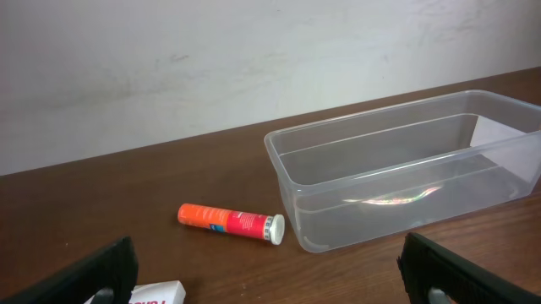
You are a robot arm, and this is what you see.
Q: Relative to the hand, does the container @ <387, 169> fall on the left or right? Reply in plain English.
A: To bring the tool in line with the container @ <387, 169>, nudge it right.
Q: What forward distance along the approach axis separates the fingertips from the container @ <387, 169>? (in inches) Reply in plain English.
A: Along the tool axis, the container @ <387, 169> sits beyond the tool tip by 6.3 in.
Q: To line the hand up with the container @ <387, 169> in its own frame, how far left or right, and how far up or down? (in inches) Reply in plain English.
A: In gripper coordinates, pointing the fingers straight at the container @ <387, 169> calls for a shift of 4.5 in right and 2.3 in down.
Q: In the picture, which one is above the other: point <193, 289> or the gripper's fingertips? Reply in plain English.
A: In the picture, the gripper's fingertips are above point <193, 289>.
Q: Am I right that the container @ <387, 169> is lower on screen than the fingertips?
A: No.
